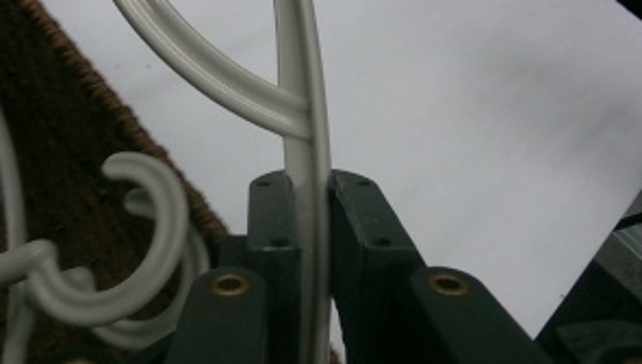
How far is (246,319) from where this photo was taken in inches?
2.40

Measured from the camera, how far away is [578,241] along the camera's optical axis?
0.406m

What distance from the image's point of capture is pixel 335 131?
372 millimetres

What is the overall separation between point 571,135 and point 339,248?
17.59 inches

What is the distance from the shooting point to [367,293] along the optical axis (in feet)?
0.252

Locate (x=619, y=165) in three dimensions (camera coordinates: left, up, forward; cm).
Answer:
(-27.6, 1.5, 46.7)

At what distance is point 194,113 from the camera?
33.5cm

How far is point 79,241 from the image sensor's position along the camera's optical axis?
0.852 ft

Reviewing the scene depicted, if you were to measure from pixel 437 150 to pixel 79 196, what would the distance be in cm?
27.5

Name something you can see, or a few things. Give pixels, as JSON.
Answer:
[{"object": "white plastic hanger", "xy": [300, 135]}]

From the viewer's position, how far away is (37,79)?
241 mm

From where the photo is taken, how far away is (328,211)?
0.305 feet

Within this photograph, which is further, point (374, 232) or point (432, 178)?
point (432, 178)

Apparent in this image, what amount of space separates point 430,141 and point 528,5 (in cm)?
25.9

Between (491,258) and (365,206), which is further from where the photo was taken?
(491,258)

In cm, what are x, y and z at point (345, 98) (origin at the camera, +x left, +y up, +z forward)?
(-1.9, 6.9, 39.2)

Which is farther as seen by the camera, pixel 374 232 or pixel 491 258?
pixel 491 258
